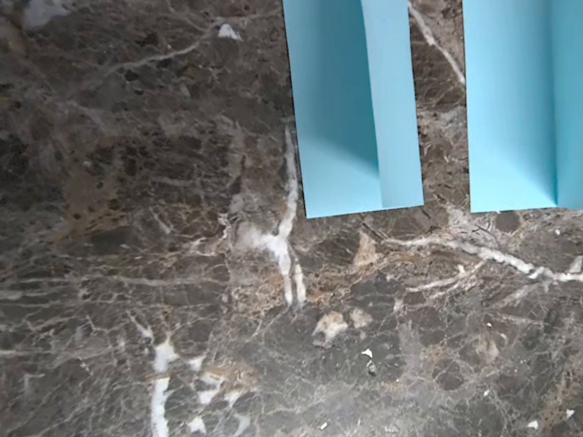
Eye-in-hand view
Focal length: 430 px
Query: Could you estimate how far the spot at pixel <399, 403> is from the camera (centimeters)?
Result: 19.8
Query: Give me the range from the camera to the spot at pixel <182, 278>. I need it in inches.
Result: 7.0
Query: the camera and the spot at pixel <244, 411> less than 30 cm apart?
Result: yes
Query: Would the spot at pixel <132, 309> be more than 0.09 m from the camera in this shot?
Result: yes
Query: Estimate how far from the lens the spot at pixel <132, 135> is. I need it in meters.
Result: 0.176
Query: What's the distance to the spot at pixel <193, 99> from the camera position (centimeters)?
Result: 18.1
